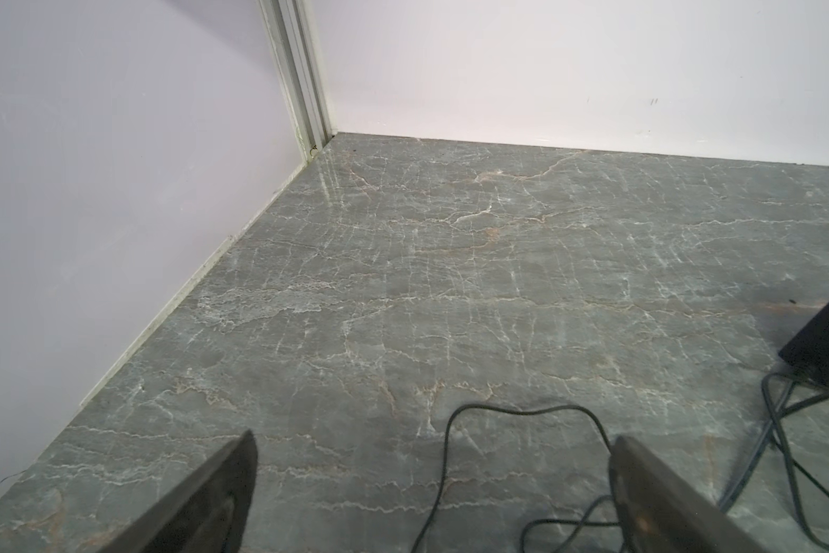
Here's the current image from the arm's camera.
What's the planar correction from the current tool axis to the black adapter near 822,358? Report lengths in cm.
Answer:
Right: 21.7 centimetres, down: 4.4 centimetres.
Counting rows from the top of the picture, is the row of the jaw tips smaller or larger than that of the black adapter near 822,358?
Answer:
Larger.
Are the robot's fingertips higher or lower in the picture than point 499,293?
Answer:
Lower.
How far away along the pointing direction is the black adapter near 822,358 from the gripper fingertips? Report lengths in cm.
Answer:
Roughly 8.4 centimetres.
